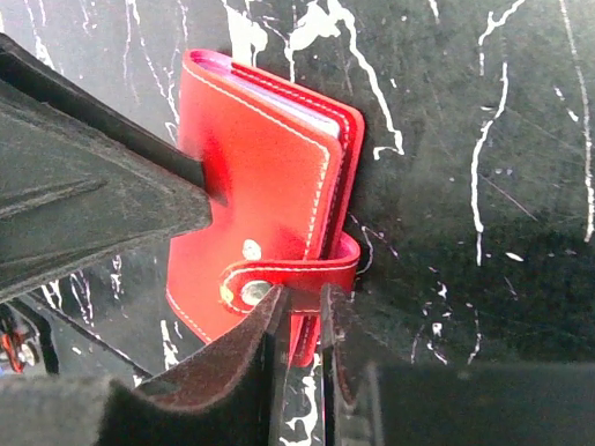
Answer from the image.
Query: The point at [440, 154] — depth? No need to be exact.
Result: 14cm.
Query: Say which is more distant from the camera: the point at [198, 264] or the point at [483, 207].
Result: The point at [198, 264].
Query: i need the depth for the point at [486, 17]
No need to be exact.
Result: 12cm.
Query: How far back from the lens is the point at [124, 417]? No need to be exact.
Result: 4cm.
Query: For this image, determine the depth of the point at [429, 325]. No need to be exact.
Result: 16cm.
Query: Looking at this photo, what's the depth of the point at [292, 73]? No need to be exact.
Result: 16cm.
